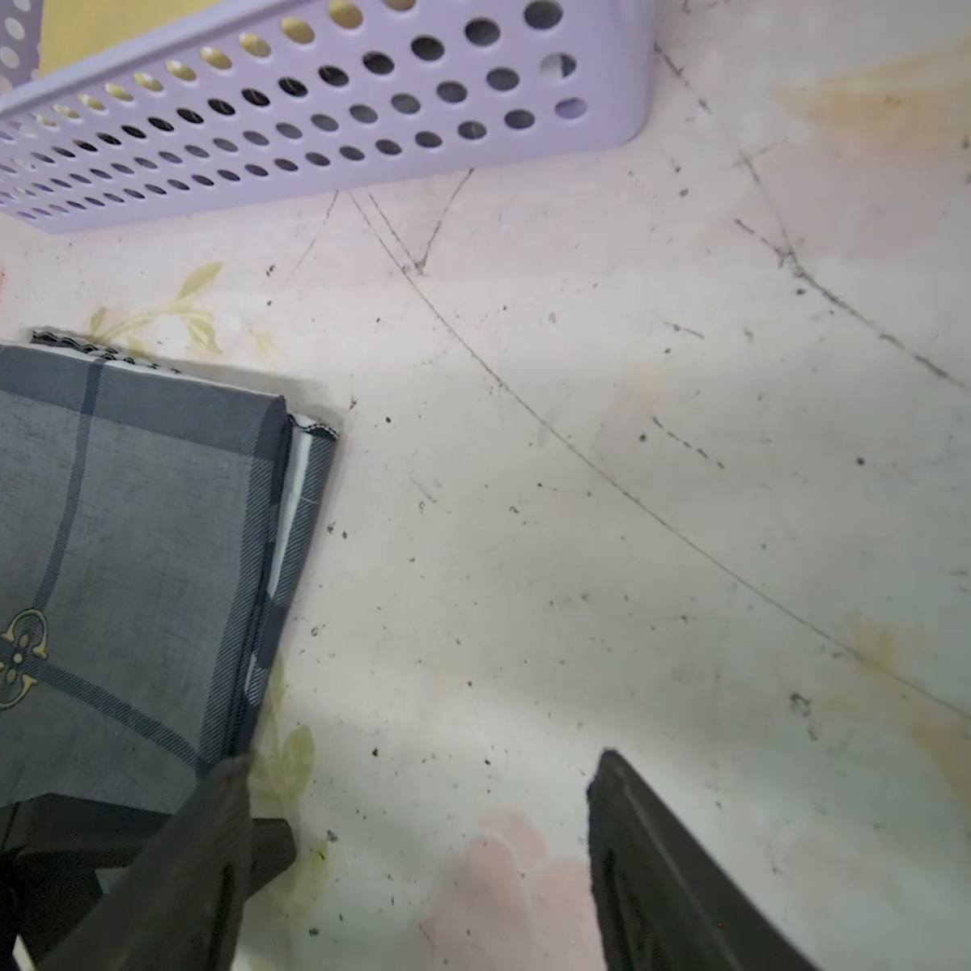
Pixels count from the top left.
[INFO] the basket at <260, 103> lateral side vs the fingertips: left
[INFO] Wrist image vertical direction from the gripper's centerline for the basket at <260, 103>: up
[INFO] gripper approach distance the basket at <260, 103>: 13.8 cm
